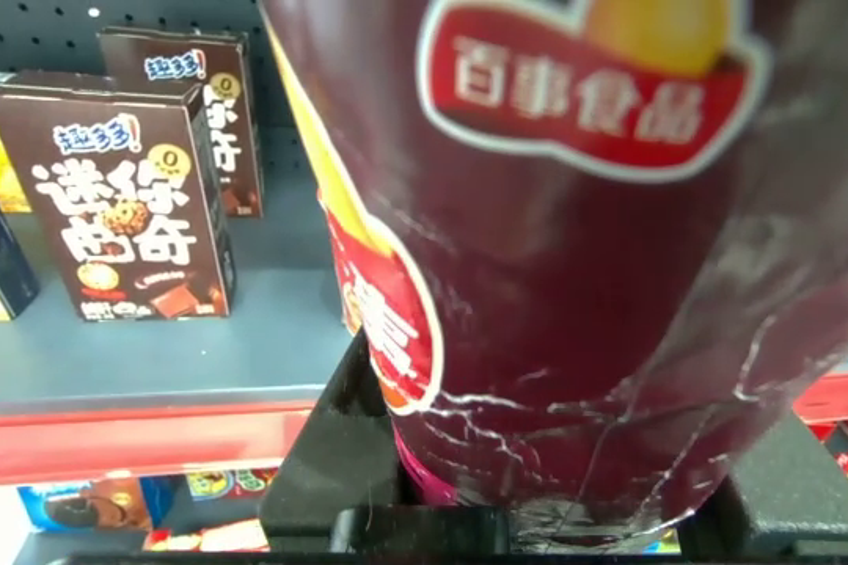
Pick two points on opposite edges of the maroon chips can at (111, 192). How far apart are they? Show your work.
True size ≈ 14.8 cm
Endpoints: (91, 76), (135, 320)
Apparent size = √((135 − 91)² + (320 − 76)²) = 248 px
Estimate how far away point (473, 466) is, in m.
0.06
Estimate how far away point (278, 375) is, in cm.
32.0
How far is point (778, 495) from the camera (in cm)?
7.2
